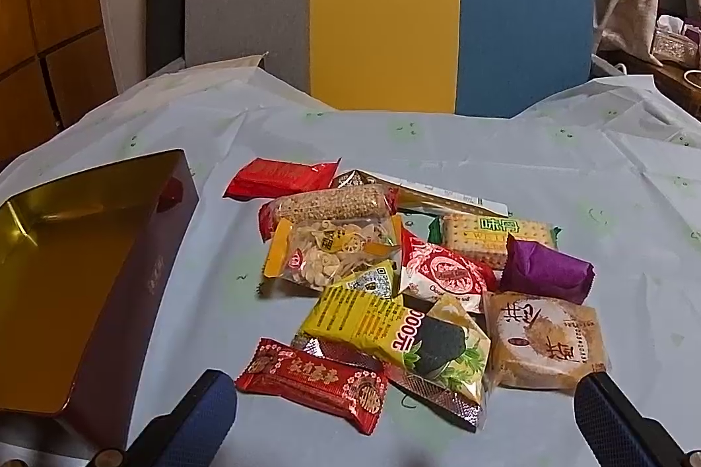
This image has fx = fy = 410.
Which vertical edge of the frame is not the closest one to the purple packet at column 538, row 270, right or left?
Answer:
left
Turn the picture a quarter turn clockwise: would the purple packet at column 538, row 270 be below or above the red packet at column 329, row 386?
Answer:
below
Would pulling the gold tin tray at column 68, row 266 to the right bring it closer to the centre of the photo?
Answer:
yes
